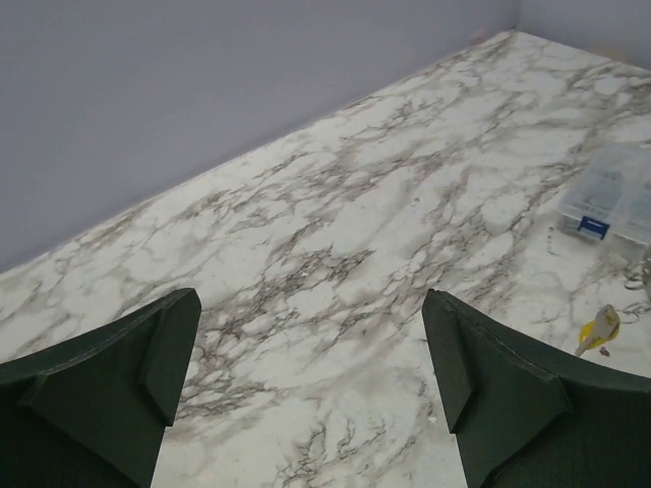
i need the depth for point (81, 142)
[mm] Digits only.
581
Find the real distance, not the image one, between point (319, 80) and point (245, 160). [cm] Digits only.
19.3
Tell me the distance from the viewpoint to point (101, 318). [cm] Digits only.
51.7
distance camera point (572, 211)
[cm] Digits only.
42.2
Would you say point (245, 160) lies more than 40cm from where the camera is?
Yes.
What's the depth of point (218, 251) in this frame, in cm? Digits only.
55.5
